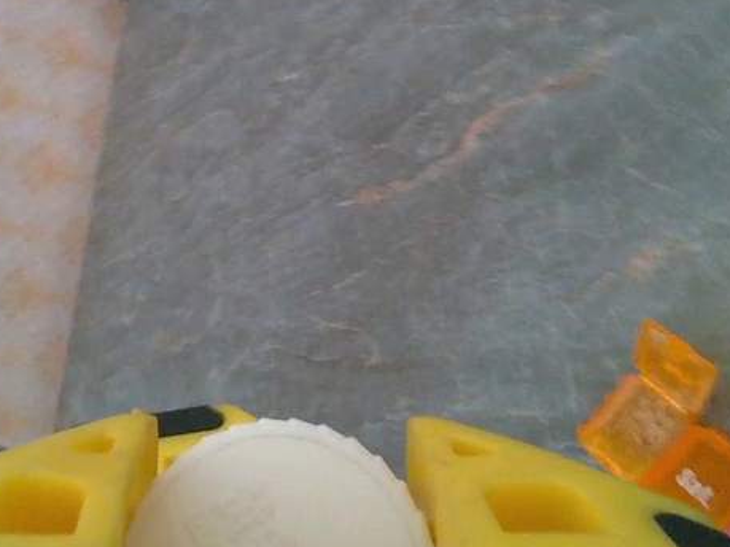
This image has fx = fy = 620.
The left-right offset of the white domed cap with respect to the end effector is 2mm left.
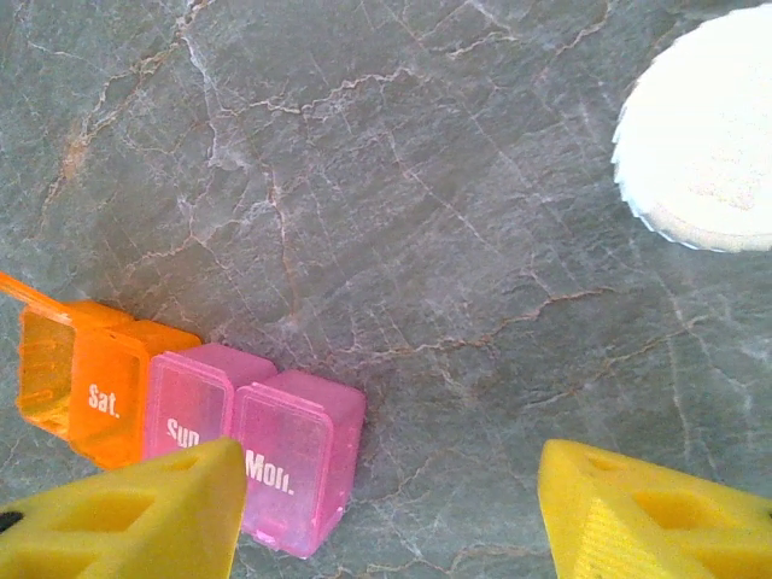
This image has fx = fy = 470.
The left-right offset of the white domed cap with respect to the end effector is 53mm right.
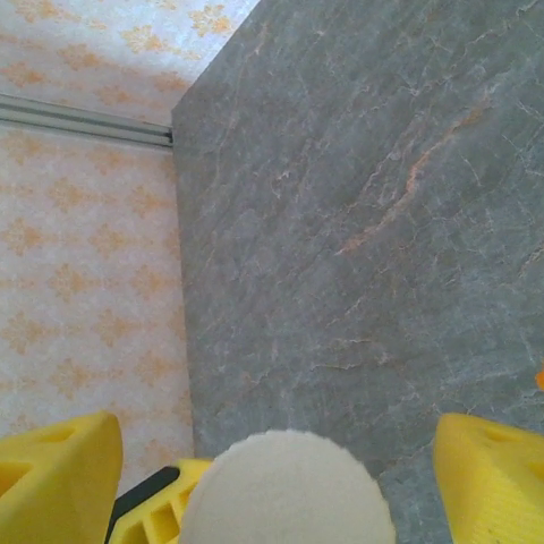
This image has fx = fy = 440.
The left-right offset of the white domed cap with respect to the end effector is 1mm right.
